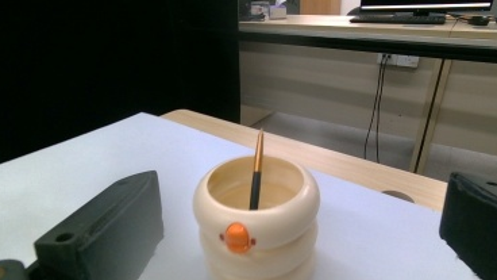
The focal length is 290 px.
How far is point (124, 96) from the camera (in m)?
1.348
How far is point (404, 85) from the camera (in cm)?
136.5
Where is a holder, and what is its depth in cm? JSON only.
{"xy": [257, 226], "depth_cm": 20.1}
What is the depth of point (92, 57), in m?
1.186
